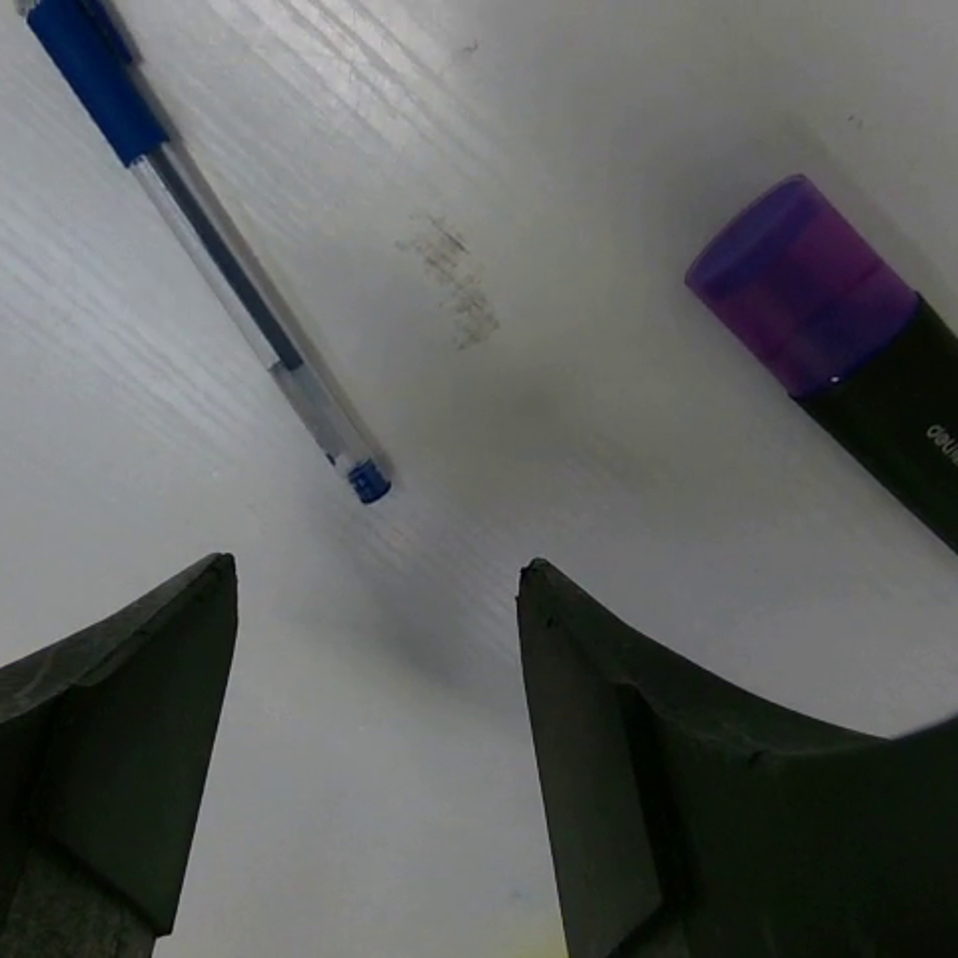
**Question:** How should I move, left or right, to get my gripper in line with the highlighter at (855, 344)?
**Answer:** right

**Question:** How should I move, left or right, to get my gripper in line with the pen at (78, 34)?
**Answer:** left

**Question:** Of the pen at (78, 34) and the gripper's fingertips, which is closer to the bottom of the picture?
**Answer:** the gripper's fingertips

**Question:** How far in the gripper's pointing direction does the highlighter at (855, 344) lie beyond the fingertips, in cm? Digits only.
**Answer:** 2.7

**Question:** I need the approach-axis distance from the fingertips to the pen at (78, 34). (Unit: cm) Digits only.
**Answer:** 6.8

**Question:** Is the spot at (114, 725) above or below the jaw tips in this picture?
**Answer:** below

